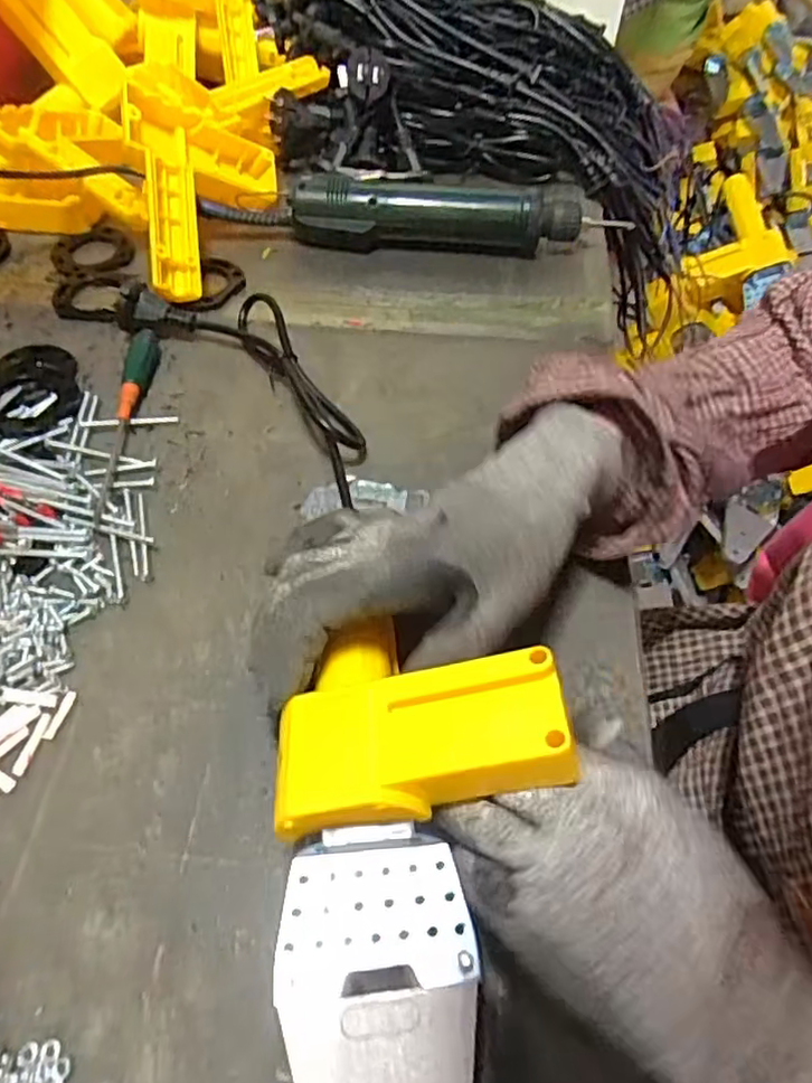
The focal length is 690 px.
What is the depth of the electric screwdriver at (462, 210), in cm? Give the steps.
Opposite edges: (289, 205), (632, 229)
True size across the line of sight ≈ 25.9 cm
Size in the image = sqrt((632 - 289)^2 + (229 - 205)^2) = 344 px
Depth = focal length * true size / size in the image = 690 * 25.9 / 344 = 52.0 cm
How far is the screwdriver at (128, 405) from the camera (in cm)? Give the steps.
Opposite edges: (150, 330), (94, 534)
True size across the line of sight ≈ 12.7 cm
Size in the image = sqrt((150 - 94)^2 + (534 - 330)^2) = 212 px
Depth = focal length * true size / size in the image = 690 * 12.7 / 212 = 41.3 cm
